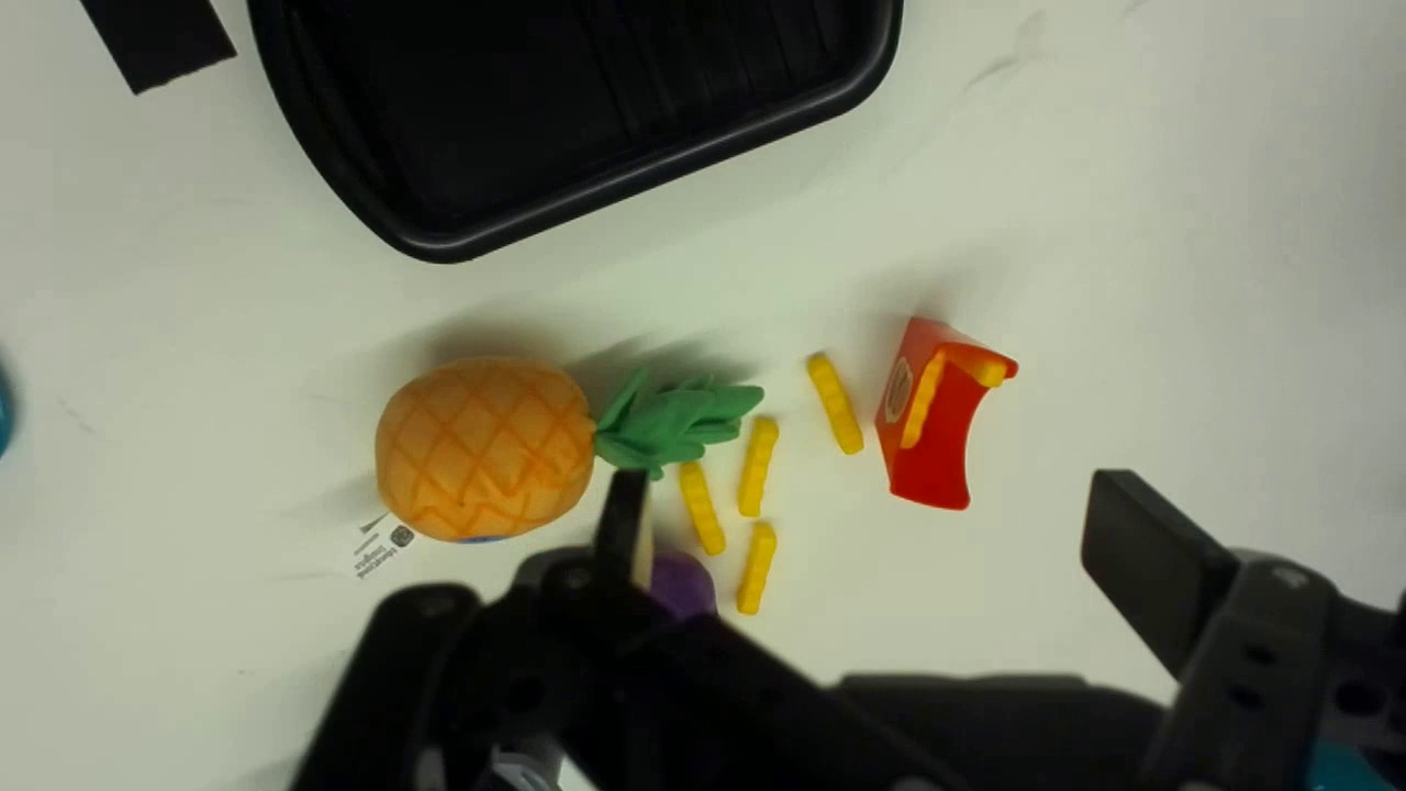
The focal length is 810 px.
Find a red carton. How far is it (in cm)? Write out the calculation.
Location: (946, 453)
Opposite edges: (906, 498), (965, 339)
Size in the image = √((965 − 906)² + (498 − 339)²) = 170 px
Actual size ≈ 7.6 cm
Distance from the camera = focal length × actual size ÷ size in the image = 810 × 7.6 ÷ 170 = 36.2 cm
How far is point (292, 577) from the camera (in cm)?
44.3
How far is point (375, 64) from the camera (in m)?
0.342
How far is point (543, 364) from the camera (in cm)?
37.0
